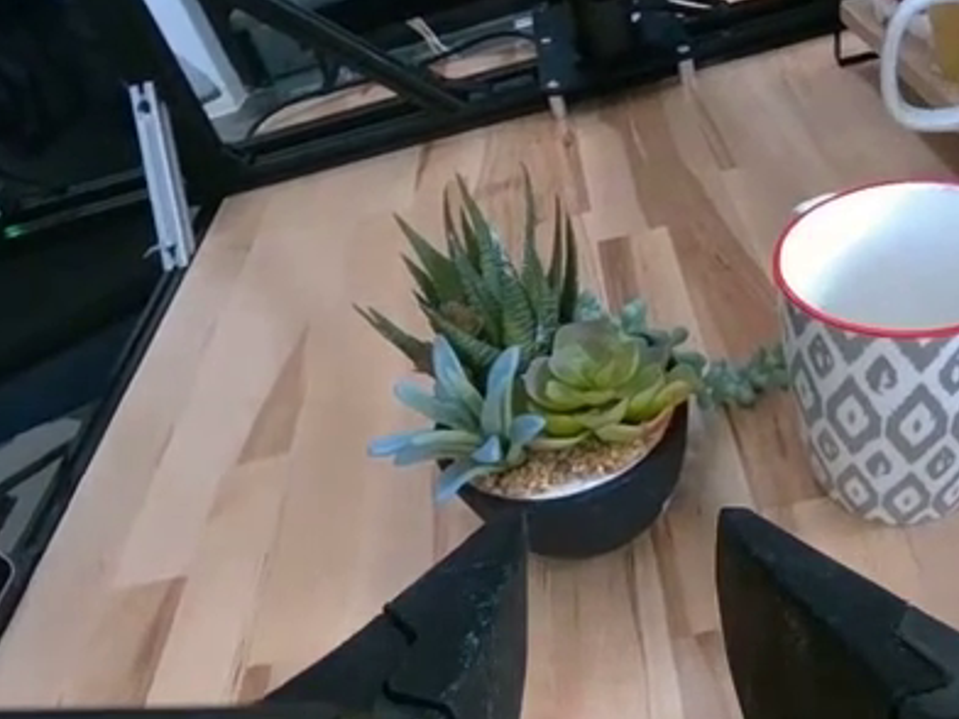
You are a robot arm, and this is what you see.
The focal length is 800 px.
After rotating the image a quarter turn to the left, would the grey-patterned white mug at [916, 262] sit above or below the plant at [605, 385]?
above
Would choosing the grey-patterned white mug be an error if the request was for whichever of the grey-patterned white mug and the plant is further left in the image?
yes
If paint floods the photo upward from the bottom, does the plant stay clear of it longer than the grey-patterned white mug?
no
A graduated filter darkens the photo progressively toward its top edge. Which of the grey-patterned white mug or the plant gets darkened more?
the grey-patterned white mug
